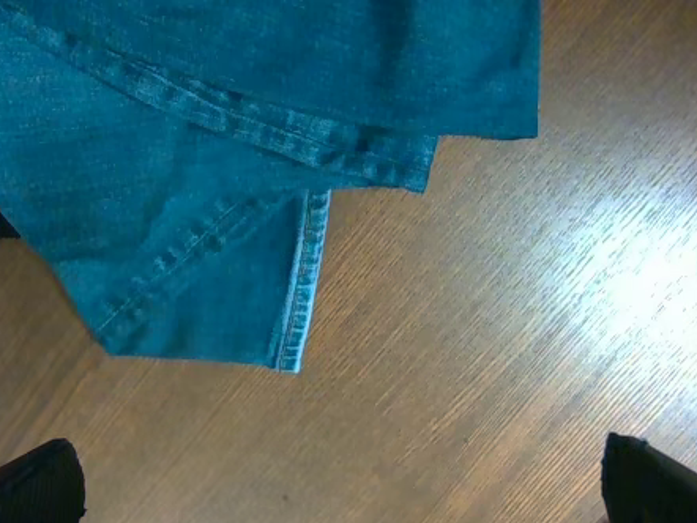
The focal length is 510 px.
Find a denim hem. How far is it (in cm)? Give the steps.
Pixel: (300, 306)
Opposite edges: (285, 371), (322, 192)
Apparent size = sqrt((322 - 285)**2 + (371 - 192)**2) = 183 px
Actual size ~ 10.3 cm
Depth = focal length * actual size / apparent size = 510 * 10.3 / 183 = 28.7 cm
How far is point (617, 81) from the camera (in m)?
0.274
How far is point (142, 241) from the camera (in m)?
0.261
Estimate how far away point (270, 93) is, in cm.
22.2
